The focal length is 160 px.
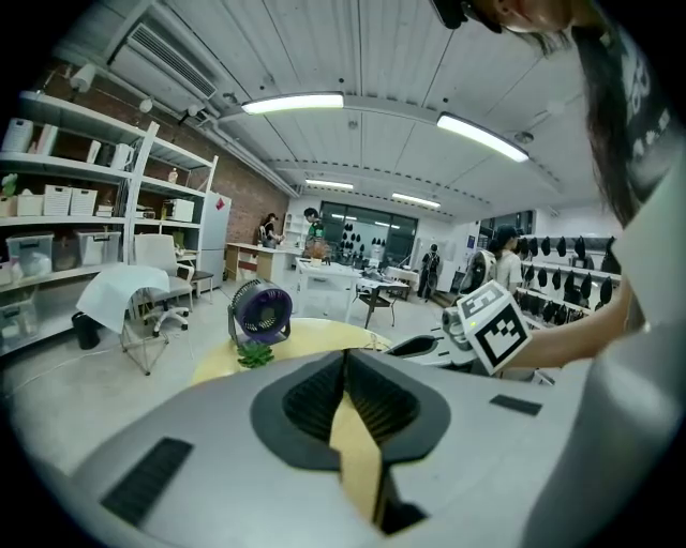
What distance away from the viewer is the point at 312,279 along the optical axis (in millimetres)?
1877

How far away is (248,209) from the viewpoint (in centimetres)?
336.2

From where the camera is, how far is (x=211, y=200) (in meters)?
1.797

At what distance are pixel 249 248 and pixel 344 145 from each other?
105.23 inches

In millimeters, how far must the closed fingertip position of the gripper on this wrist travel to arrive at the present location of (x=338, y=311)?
2497

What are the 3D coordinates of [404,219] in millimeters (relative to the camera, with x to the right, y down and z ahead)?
(1678, -1376, 4151)

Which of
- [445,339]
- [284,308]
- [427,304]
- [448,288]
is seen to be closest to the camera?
[445,339]

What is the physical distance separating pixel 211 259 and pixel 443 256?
5409mm

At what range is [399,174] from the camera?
315.4 cm

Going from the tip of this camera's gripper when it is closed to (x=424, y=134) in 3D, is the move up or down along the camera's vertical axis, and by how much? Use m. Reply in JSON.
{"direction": "up", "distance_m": 1.971}

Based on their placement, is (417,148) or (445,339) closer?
(445,339)

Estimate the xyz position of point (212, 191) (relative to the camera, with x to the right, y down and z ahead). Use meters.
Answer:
(-2.373, -1.437, 2.268)

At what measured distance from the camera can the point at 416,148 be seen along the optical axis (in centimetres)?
209.8

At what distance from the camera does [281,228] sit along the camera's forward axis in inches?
182.63

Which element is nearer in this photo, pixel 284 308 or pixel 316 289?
pixel 284 308

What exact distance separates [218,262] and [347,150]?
304.3 cm

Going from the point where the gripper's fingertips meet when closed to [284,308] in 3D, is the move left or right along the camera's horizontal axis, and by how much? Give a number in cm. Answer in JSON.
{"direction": "left", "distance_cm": 17.3}

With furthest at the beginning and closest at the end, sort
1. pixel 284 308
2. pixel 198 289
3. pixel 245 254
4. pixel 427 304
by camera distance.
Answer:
pixel 427 304
pixel 245 254
pixel 198 289
pixel 284 308

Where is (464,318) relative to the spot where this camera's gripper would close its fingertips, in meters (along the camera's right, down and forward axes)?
(0.139, 0.006, 0.054)

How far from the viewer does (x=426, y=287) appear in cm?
419.2

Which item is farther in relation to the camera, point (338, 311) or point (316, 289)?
point (338, 311)

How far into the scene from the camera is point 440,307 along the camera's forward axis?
3.632 m

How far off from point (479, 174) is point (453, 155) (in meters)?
0.720

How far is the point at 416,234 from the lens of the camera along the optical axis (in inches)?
166.00

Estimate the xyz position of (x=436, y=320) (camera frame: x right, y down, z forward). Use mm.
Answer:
(1804, 985, 2779)

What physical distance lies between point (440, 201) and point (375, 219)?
1.778m

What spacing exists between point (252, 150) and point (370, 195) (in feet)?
10.311
